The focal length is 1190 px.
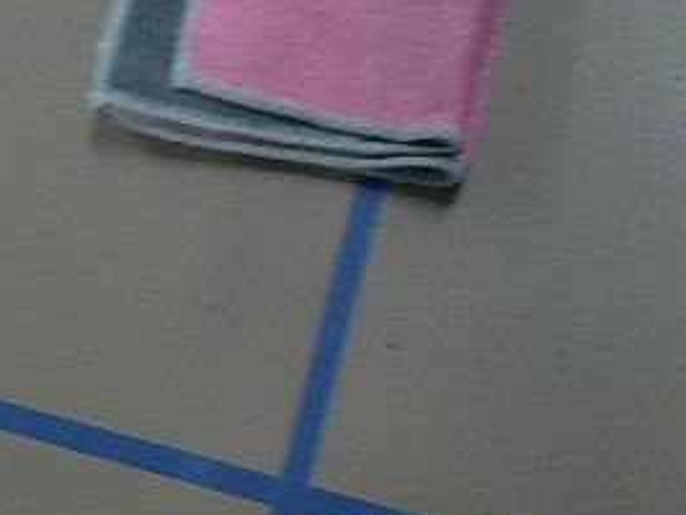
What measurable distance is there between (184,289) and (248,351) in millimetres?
32

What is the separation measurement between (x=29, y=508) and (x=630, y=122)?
0.24m

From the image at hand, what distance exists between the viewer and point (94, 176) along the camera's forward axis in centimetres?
42.6

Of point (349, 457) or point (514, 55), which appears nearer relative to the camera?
point (349, 457)

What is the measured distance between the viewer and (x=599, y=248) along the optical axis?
15.56 inches

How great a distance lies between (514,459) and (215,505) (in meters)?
0.10

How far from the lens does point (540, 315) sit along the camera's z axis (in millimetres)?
392

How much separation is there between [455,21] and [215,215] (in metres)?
0.10

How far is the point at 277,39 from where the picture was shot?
42.0cm

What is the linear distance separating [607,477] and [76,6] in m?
0.25

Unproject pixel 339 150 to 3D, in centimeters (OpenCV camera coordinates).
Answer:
(-0.2, -3.6, 40.9)

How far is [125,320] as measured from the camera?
411 mm

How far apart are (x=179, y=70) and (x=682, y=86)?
170mm

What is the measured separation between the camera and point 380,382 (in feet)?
1.29

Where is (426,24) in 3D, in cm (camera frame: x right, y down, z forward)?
(2.8, -7.8, 41.6)

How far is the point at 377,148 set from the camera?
1.331 ft

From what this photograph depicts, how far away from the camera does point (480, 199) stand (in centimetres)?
40.5

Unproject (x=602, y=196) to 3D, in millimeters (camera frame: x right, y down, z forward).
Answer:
(85, -19, 399)

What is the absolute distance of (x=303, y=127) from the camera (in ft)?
1.35
